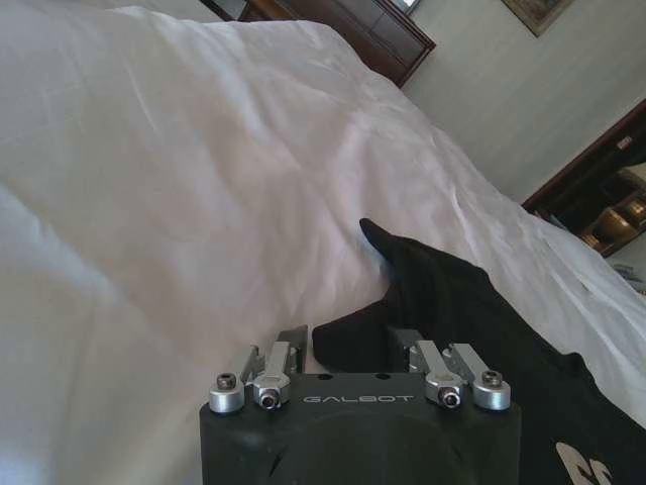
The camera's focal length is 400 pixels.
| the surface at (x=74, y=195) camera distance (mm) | 149 |
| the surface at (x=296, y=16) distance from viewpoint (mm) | 2545 |
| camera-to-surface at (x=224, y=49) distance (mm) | 388 |
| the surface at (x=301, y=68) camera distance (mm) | 616 |
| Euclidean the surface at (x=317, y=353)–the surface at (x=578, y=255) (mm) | 1292 |
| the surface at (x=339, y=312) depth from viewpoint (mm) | 243 |
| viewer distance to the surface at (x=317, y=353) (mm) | 205 |
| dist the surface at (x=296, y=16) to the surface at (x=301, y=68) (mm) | 2278 |
